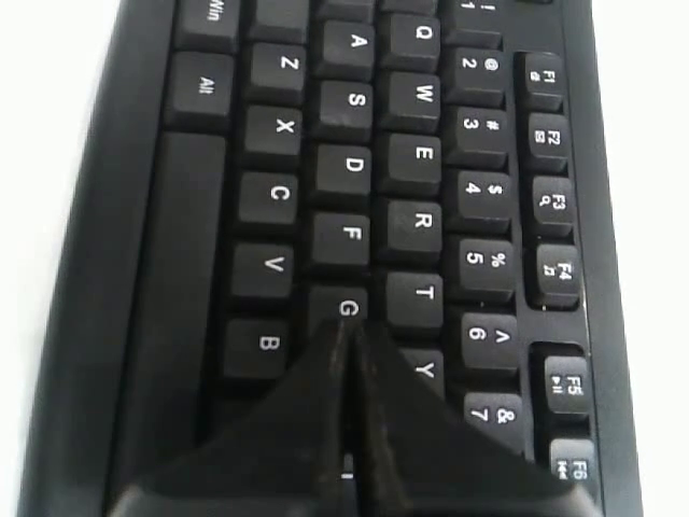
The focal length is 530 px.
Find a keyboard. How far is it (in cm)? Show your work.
Position in the image: (303, 164)
Edge pixels: (62, 258), (615, 258)
Size in pixels = 615 − 62 = 553 px
Physical size ≈ 14.5 cm
Depth = focal length × physical size / size in pixels = 530 × 14.5 / 553 = 13.9 cm
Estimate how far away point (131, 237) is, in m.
0.13
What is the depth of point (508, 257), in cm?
13.9
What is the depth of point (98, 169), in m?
0.14
